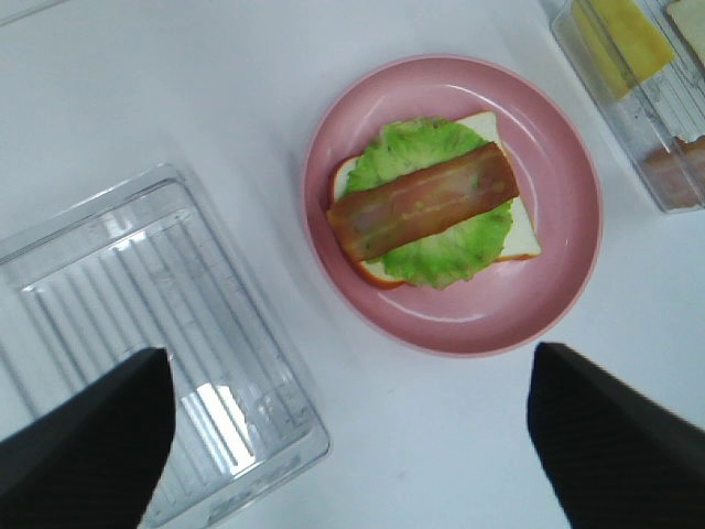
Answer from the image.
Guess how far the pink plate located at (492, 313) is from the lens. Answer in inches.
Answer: 15.0 inches.
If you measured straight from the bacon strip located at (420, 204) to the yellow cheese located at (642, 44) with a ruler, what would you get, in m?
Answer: 0.175 meters.
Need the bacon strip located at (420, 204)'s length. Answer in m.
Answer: 0.125 meters.
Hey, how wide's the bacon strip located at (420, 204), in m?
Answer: 0.042 meters.
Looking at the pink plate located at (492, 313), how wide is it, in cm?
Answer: 20.8 centimeters.
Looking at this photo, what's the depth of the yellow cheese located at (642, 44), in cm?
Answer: 35.3 centimeters.
